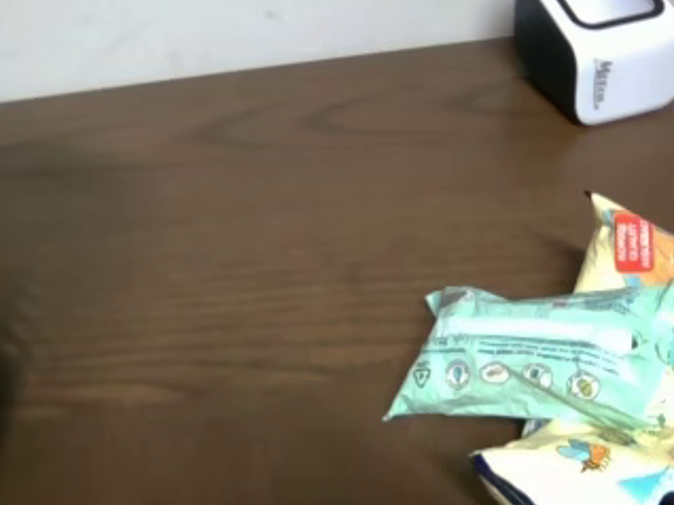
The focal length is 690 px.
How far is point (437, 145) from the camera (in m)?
0.489
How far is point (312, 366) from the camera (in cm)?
35.6
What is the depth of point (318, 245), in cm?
42.4
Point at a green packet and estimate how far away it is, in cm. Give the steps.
Pixel: (556, 357)
Edges: (414, 363), (671, 355)
Size in the image = sqrt((671 - 414)^2 + (363 - 355)^2) = 257 px
Real size: about 10.5 cm
Distance from the camera = focal length * real size / size in the image = 690 * 10.5 / 257 = 28.2 cm
